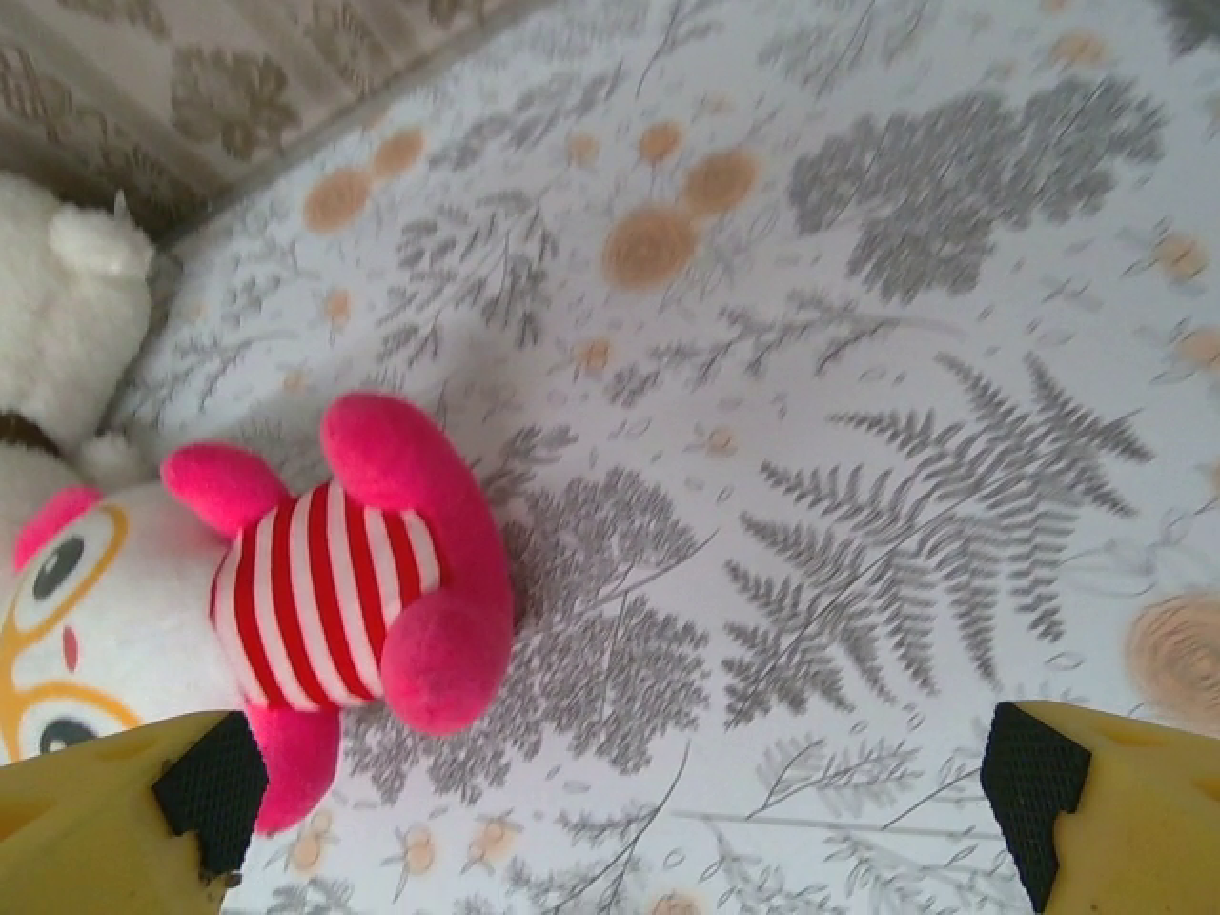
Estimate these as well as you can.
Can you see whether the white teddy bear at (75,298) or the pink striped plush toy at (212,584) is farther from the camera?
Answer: white teddy bear
